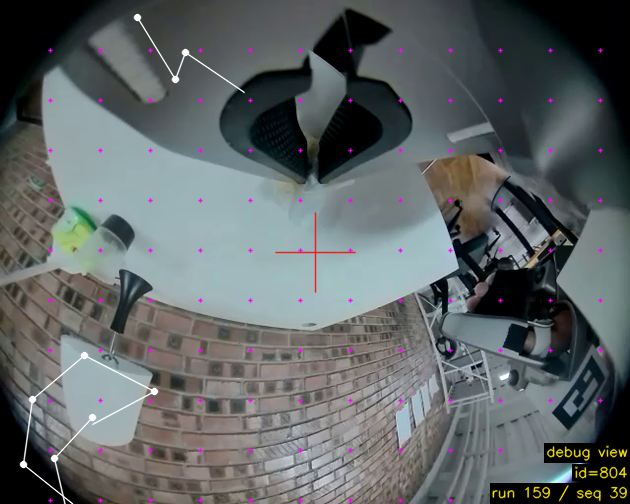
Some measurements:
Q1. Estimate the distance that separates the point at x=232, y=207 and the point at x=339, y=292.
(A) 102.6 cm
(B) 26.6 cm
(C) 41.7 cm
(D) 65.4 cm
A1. B

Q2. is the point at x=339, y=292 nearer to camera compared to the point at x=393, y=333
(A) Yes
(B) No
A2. A

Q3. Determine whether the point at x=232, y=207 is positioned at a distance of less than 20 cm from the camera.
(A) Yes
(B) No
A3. A

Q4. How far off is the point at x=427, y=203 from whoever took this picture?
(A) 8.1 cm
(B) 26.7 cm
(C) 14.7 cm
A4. C

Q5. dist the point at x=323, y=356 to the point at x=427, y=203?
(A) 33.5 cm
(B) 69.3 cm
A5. B

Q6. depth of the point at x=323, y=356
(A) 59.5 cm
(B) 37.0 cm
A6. A

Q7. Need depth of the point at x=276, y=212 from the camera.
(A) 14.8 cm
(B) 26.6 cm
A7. A

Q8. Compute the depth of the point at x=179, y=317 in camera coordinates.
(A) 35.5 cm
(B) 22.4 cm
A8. A

